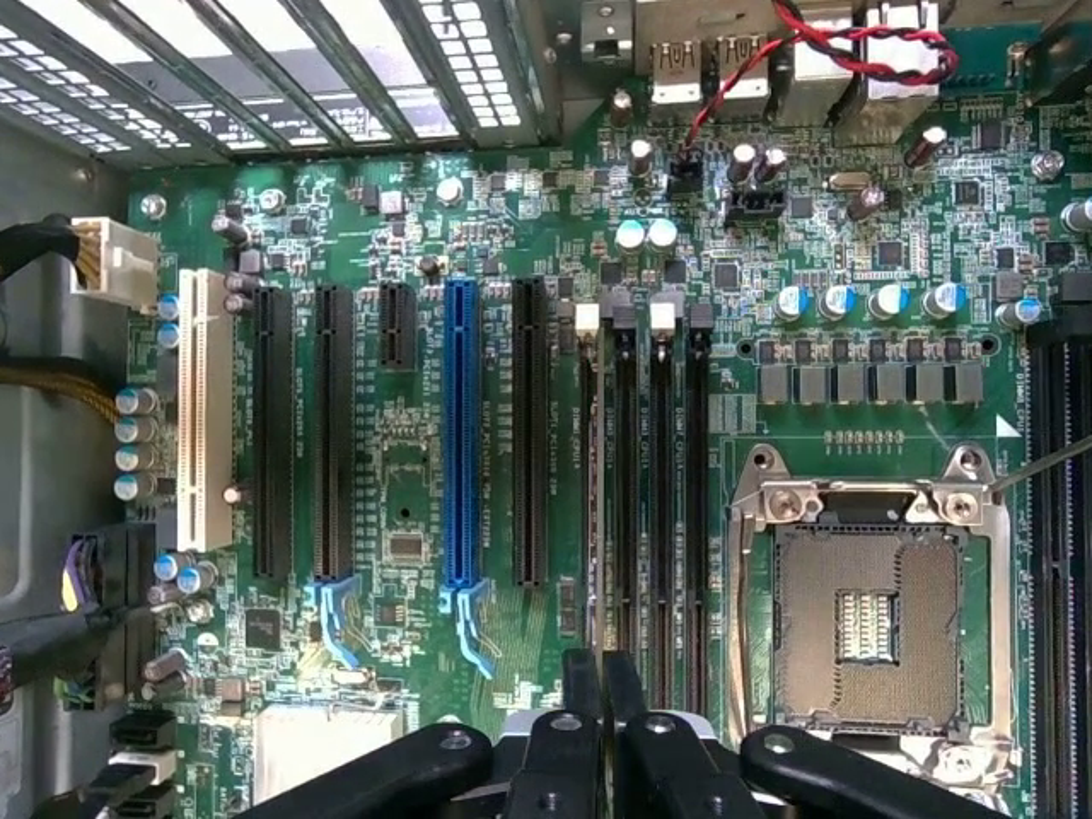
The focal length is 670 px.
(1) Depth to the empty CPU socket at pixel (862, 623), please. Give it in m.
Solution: 0.190 m
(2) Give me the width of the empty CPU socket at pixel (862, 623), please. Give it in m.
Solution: 0.048 m
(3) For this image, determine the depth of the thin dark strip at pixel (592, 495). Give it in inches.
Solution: 7.8 in
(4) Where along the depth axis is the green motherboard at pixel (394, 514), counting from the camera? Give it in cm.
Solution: 21.0 cm
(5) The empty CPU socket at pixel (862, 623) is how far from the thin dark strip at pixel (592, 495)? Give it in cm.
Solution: 8.5 cm
